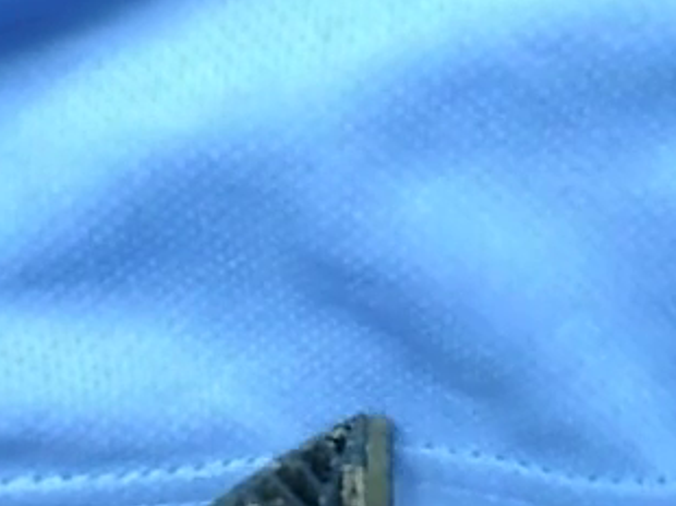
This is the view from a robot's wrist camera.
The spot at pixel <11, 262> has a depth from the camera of 12.1 centimeters.
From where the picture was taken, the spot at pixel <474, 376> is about 11.9 centimeters away.
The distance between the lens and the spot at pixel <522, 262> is 11.3 centimeters.
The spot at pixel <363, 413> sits 12.4 centimeters from the camera.
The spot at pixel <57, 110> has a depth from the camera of 11.5 centimeters.
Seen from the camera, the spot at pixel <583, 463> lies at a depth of 11.9 centimeters.
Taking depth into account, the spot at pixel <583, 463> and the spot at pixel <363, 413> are 2.8 centimeters apart.
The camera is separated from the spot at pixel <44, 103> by 11.6 centimeters.
